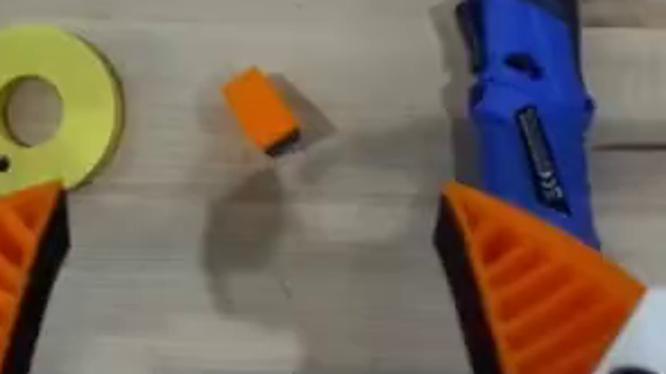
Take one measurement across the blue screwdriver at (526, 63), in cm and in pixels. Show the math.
True size ≈ 4.9 cm
Endpoints: (470, 66), (581, 62)
Size in pixels = √((581 - 470)² + (66 - 62)²) = 111 px
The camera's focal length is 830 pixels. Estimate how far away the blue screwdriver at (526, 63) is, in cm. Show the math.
Depth = focal length · true size / size in pixels = 830 · 4.9 / 111 = 36.6 cm
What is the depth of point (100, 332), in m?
0.428
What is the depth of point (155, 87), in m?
0.432
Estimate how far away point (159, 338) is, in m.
0.425
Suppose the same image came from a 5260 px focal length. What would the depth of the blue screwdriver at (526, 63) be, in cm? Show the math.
Depth = focal length · true size / size in pixels = 5260 · 4.9 / 111 = 232.2 cm
